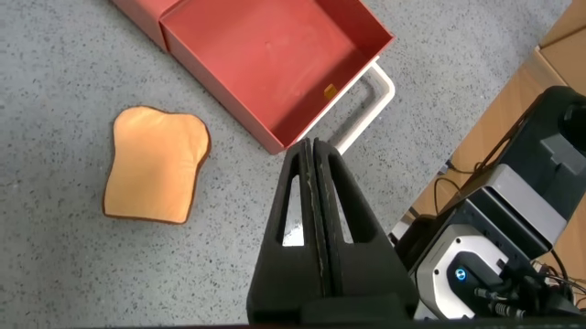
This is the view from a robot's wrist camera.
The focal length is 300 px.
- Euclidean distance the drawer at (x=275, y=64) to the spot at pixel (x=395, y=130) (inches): 7.2
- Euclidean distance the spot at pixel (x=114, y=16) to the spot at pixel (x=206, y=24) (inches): 3.9
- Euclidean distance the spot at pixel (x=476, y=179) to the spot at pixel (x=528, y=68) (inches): 59.3
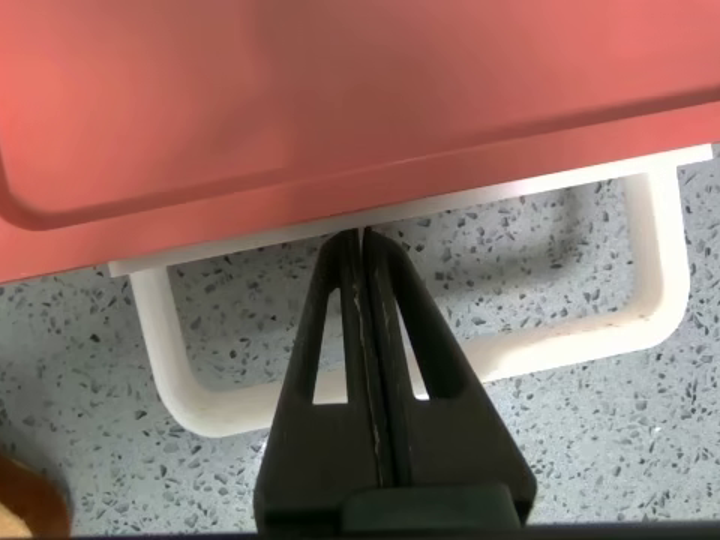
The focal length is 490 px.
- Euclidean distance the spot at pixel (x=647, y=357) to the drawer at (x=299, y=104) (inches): 6.5
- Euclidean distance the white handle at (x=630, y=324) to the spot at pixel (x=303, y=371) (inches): 3.9
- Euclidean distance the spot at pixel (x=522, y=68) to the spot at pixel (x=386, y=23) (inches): 1.1
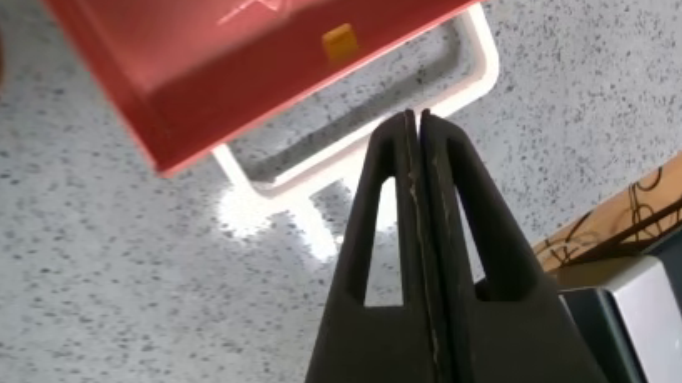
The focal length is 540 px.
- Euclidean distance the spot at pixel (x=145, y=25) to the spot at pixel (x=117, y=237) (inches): 4.2
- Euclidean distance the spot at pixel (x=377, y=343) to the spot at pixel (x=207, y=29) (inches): 8.9
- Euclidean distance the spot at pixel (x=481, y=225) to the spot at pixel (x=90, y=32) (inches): 8.5
